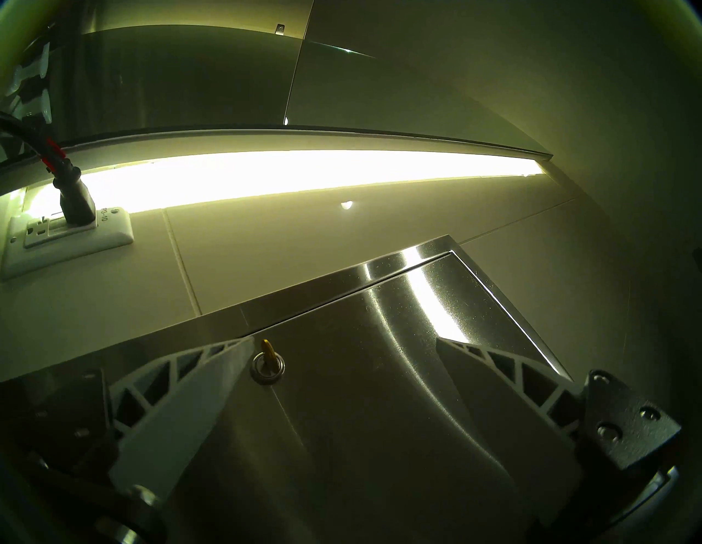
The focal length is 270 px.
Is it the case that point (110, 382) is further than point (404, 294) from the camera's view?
No

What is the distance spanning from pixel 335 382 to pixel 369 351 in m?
0.037

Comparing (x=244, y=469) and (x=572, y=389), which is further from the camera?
(x=244, y=469)

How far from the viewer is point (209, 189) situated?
26.0 cm

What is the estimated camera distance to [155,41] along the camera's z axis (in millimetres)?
375

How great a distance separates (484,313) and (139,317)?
30.8cm

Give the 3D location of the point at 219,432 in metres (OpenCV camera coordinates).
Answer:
(-0.071, 0.092, 0.138)

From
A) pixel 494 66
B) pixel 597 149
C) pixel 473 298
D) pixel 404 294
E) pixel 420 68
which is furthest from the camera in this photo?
pixel 420 68

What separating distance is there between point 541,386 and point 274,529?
14.7 cm

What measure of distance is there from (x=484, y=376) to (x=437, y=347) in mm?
31

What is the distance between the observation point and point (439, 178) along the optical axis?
47.5cm

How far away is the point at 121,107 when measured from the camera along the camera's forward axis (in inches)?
8.20

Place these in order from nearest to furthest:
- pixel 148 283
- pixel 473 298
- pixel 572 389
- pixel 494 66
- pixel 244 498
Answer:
pixel 572 389 → pixel 244 498 → pixel 148 283 → pixel 473 298 → pixel 494 66

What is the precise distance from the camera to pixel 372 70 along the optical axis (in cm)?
65.4

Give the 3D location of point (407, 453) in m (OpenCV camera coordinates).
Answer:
(0.040, 0.121, 0.163)

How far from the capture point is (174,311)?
176mm

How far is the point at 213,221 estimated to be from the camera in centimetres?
23.8

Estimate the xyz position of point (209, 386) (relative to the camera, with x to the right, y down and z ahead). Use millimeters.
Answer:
(-43, 37, 79)

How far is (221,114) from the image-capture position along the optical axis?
247 millimetres

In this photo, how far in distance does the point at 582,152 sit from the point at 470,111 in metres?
0.749

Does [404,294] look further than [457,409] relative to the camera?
Yes

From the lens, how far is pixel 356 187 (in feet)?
1.173

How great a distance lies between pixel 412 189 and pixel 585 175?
1.217 metres
